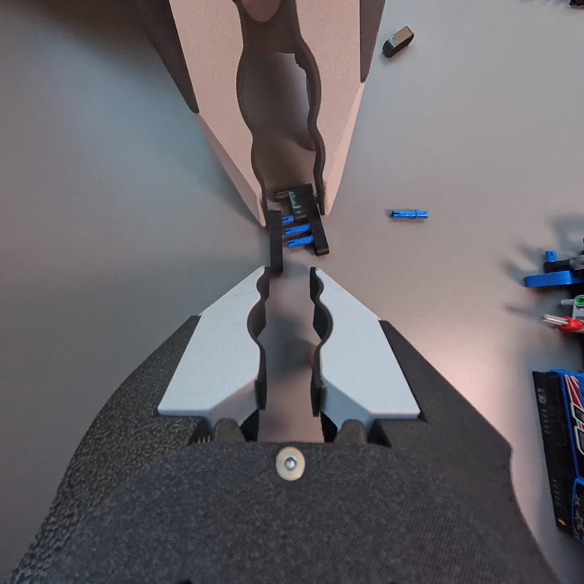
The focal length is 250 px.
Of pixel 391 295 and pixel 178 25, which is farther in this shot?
pixel 391 295

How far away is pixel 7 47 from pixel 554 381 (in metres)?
0.406

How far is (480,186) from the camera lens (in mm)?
174

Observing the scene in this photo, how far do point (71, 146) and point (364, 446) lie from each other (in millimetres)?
219

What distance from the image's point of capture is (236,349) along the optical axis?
80 mm

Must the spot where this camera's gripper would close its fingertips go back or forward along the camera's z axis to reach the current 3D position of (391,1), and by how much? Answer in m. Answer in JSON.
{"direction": "forward", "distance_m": 0.028}

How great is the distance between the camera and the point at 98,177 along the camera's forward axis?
0.496ft

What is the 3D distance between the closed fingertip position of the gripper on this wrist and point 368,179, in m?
0.082

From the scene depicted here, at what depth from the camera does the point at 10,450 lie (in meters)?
0.134

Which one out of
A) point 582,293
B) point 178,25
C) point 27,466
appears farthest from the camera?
point 582,293

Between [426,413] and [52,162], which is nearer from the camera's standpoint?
[426,413]

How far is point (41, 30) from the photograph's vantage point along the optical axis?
0.155 m

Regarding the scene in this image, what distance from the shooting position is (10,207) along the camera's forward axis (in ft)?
0.475

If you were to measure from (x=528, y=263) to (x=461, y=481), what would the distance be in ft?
0.617

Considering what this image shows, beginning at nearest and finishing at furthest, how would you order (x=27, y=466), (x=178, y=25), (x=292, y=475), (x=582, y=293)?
(x=292, y=475)
(x=178, y=25)
(x=27, y=466)
(x=582, y=293)

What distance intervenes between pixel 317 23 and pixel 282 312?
13.3 centimetres

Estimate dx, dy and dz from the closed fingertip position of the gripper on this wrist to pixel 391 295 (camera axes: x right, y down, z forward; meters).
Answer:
(0.065, 0.017, 0.009)

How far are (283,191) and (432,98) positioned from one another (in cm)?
13.2

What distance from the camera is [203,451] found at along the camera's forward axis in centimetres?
5.1

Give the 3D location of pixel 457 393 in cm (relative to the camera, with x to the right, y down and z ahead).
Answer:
(4.6, 2.8, 6.8)

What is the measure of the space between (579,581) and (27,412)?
34.9 cm

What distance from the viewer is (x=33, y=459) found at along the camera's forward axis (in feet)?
0.441

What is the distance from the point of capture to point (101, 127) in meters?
0.154

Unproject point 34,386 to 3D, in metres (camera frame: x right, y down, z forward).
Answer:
(-0.145, 0.053, 0.138)

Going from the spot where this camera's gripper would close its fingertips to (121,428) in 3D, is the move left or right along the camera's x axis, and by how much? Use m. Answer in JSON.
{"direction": "left", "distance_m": 0.041}

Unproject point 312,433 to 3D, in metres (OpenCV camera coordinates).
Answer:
(0.013, 0.086, 0.149)
